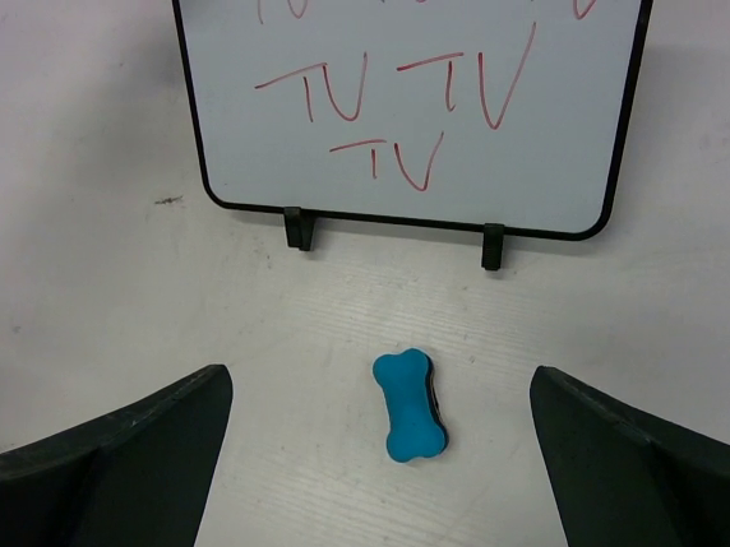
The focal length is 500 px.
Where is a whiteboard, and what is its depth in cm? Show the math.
Location: (454, 114)
Edge pixels: (194, 119), (627, 119)
Apparent span = 627 - 194 = 433 px
True span ≈ 29.3 cm
Depth = focal length · true span / apparent span = 500 · 29.3 / 433 = 33.8 cm
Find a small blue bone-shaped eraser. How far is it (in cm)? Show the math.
Location: (417, 434)
Edge pixels: (400, 354), (420, 456)
Apparent span = √((420 - 400)² + (456 - 354)²) = 104 px
True span ≈ 6.7 cm
Depth = focal length · true span / apparent span = 500 · 6.7 / 104 = 32.2 cm
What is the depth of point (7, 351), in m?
0.457
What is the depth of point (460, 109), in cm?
31.0
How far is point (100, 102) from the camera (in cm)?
49.3
